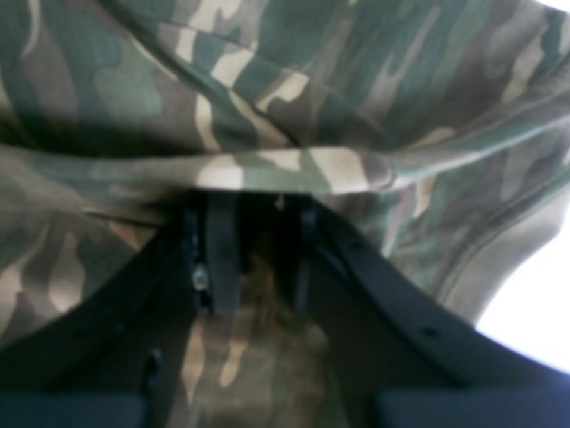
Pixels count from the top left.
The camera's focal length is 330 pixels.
Question: What's the distance from my viewpoint to the T-shirt near <57, 90> (centimeters)? Tell me briefly.
Answer: Around 9.7cm.

Question: Next, the distance between the T-shirt near <57, 90> and the point at <226, 173>. (Unit: centimeters) Tell me briefly.
Answer: The distance is about 6.2cm.

Question: The point at <33, 264> closer than 20cm to the lens? (Y/N)
Answer: Y.

Question: Which object lies further away from the lens, the point at <163, 243> or the point at <148, 139>? Tell me briefly.
Answer: The point at <148, 139> lies farther out.

Question: How far apart are the point at <148, 139> and the point at <101, 255> in real space, point to point (centimeters)? Tell me briefly.
Answer: Best guess: 4.4cm.

Question: camera to the point at <240, 52> distance pls
(Unit: centimeters) Tell me briefly.
Answer: Maybe 10.4cm.

Question: In this picture, how far from the camera is the point at <226, 173> (centimeters)? Tell me briefly.
Answer: Depth: 9.3cm.

